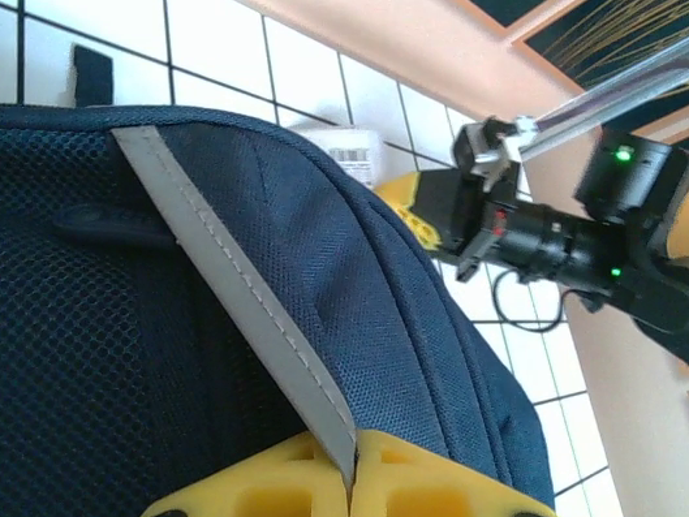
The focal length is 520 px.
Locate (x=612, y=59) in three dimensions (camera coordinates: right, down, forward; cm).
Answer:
(37.8, -28.0, 73.0)

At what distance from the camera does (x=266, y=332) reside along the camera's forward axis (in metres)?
0.087

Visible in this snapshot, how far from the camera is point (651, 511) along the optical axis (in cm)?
71.6

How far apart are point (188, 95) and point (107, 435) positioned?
341 millimetres

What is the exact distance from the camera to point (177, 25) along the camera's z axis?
1.350 ft

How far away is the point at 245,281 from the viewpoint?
92mm

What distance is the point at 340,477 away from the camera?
0.236 ft

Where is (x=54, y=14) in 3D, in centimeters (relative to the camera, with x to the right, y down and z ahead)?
(-19.2, -16.1, 33.8)

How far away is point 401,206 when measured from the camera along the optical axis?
0.395 m

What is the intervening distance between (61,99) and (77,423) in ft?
0.936

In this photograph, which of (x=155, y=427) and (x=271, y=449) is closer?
(x=271, y=449)

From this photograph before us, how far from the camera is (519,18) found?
2.011 feet

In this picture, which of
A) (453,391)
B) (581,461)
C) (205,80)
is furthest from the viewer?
(581,461)

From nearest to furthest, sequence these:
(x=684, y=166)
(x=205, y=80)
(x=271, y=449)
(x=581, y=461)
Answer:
1. (x=271, y=449)
2. (x=684, y=166)
3. (x=205, y=80)
4. (x=581, y=461)

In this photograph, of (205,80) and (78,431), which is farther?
(205,80)

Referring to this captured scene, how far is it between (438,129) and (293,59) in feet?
0.774

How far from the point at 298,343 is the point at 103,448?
4.9 cm

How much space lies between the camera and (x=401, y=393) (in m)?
0.115

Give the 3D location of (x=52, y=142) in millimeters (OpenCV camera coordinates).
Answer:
(-63, -25, 109)

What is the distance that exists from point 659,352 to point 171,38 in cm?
73.5

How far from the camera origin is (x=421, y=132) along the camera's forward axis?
0.630 metres

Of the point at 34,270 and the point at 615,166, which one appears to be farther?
the point at 615,166

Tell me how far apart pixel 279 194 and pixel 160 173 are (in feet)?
0.092
